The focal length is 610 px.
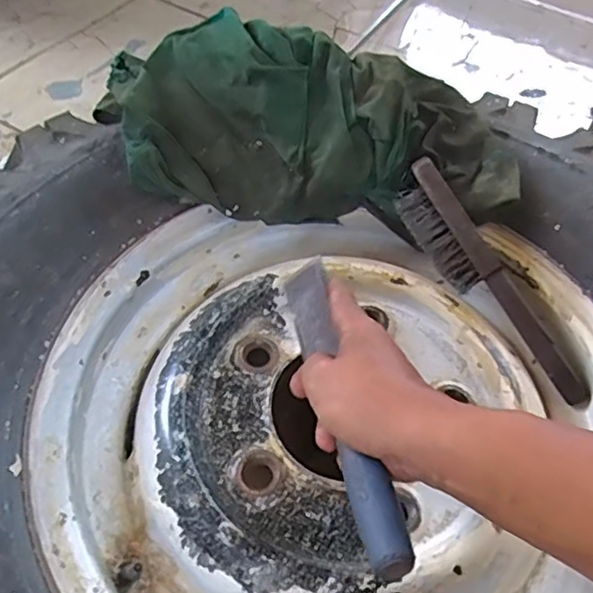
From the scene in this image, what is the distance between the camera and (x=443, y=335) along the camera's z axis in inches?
19.98

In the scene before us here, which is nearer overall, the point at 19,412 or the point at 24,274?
the point at 19,412

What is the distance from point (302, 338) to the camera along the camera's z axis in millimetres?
447

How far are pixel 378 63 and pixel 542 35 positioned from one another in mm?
805

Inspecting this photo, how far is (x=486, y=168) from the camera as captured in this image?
0.537 meters

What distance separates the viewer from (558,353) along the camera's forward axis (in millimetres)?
483

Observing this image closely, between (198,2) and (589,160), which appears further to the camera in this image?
(198,2)

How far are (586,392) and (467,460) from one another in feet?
0.753

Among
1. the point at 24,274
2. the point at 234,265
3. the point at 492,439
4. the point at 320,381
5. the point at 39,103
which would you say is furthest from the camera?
the point at 39,103

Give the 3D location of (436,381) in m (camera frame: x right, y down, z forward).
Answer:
(0.111, 0.067, 0.484)

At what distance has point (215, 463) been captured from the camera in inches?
17.13

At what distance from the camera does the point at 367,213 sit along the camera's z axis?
0.568 m

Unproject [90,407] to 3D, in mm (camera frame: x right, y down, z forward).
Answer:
(-156, 84, 468)

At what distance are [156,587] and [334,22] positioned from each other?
0.957 meters

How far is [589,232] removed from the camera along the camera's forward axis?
0.522 metres

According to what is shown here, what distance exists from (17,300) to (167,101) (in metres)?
0.228

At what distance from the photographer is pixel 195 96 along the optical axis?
1.844 ft

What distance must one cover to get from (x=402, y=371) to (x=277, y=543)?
0.499ft

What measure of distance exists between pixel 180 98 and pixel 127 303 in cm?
19.9

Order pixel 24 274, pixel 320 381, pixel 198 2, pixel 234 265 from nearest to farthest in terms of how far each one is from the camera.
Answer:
pixel 320 381 < pixel 24 274 < pixel 234 265 < pixel 198 2

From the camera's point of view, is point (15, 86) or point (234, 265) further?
point (15, 86)

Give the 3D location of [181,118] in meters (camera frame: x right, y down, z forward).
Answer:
(-0.105, -0.162, 0.559)

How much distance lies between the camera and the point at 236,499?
422 mm
